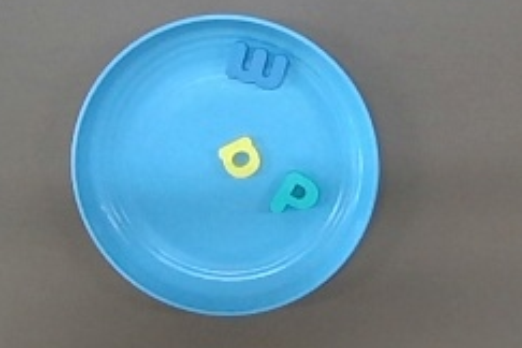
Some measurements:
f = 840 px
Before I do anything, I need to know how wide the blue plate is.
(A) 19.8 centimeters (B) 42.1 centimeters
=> (A) 19.8 centimeters
